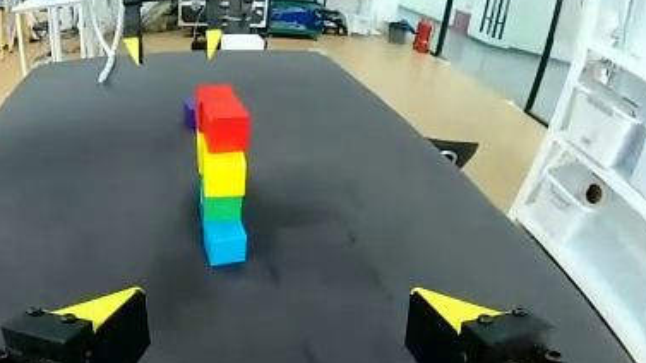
Query: To set a sponge in the same half of the image as the yellow cube at [223, 170], should the robot put it in the right or left half?
Result: left
Query: Viewed in portrait after a clockwise quarter-turn, does the yellow cube at [223, 170] lie toward the bottom or top?
Result: top
